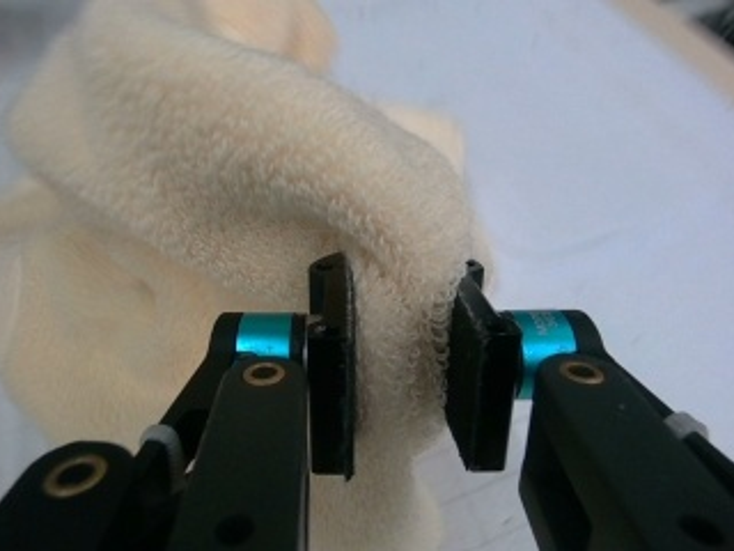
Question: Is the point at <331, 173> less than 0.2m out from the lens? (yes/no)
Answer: yes

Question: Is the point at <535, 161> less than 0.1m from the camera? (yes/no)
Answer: no

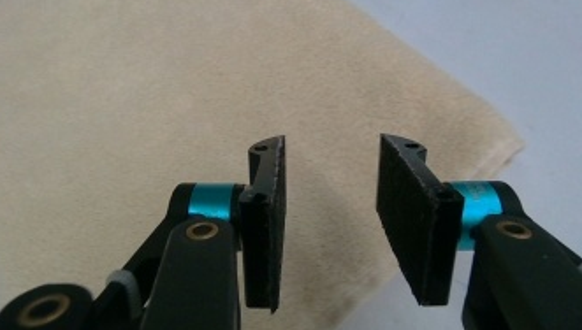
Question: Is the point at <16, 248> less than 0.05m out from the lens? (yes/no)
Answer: no

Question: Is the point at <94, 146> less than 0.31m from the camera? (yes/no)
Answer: yes

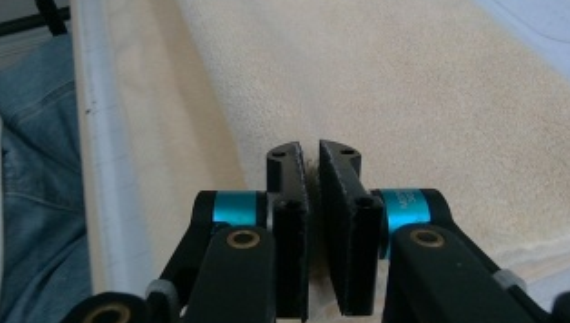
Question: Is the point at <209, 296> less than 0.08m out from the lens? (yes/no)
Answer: yes

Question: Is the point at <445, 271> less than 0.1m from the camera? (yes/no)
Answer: yes

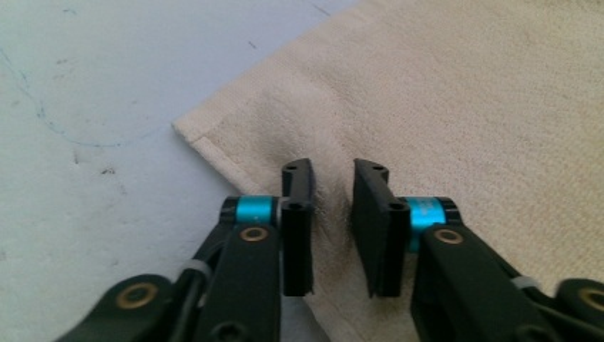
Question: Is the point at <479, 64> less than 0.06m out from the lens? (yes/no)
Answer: no

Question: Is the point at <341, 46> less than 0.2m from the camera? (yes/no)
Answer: yes

